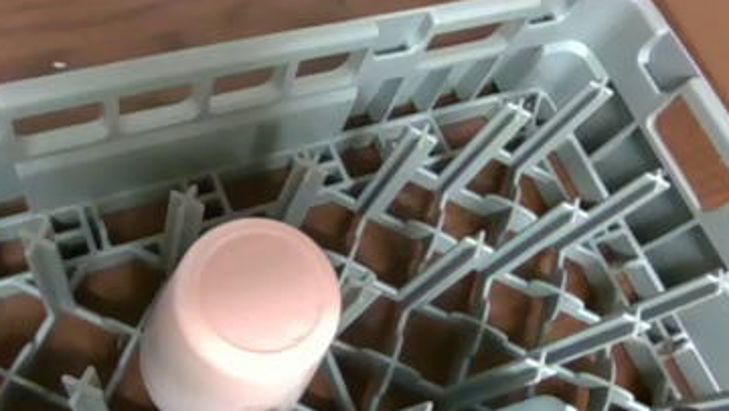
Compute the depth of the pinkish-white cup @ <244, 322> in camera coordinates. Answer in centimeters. 21.1
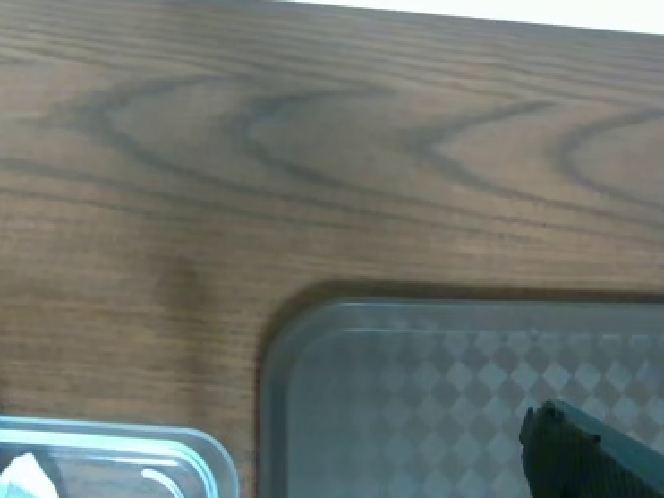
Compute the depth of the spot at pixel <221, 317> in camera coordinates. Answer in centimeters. 30.2
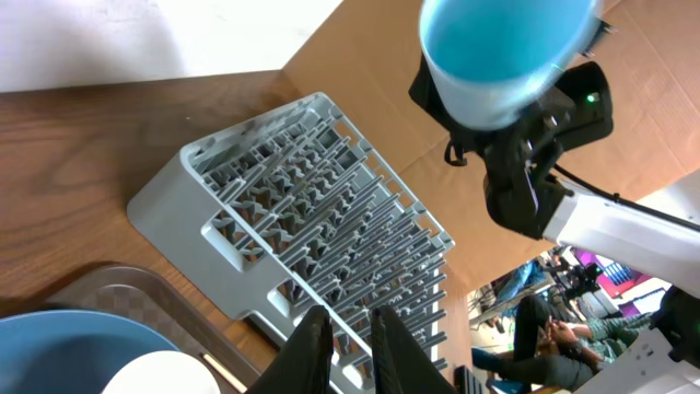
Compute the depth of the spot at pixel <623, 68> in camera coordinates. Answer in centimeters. 74.8
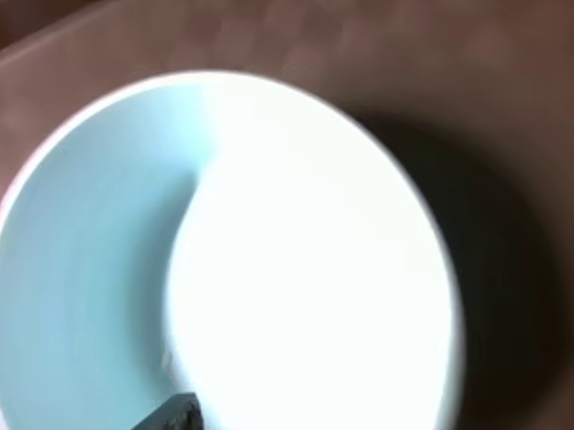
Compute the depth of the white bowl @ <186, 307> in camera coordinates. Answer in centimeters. 19.0
